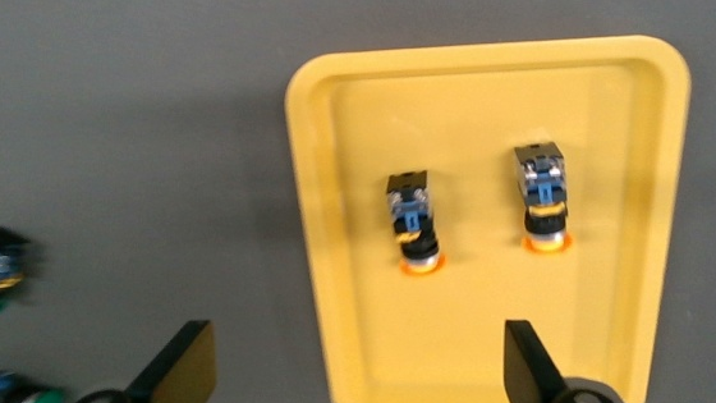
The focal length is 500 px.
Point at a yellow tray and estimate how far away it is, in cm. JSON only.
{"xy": [413, 343], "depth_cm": 44.6}
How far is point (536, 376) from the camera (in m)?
0.115
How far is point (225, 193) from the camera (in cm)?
40.8
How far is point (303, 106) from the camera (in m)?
0.345
